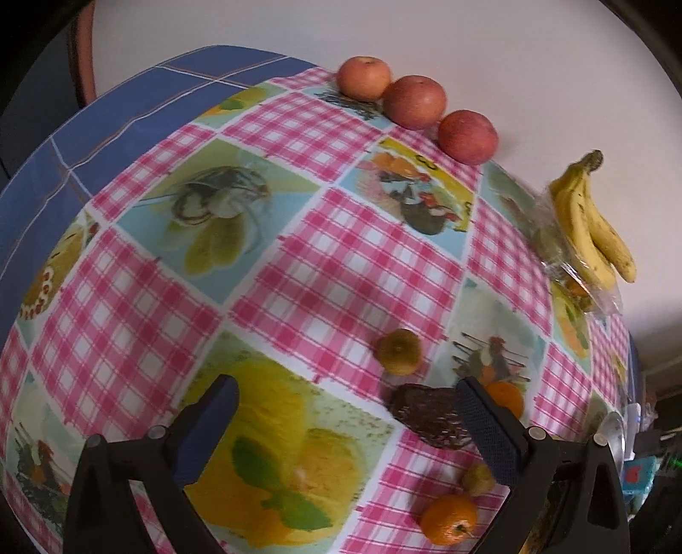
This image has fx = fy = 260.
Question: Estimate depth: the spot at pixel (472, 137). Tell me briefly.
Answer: Roughly 9.1 inches from the viewpoint.

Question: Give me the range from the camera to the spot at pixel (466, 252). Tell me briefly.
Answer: Estimated at 7.9 inches.

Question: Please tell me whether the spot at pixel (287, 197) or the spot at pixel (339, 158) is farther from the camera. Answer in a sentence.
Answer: The spot at pixel (339, 158) is deeper.

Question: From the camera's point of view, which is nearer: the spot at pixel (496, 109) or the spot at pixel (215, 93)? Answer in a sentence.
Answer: It's the spot at pixel (215, 93).

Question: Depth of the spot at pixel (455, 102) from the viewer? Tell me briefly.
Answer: Looks like 10.7 inches.

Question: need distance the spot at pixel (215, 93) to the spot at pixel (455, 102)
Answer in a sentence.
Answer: I get 12.6 inches.

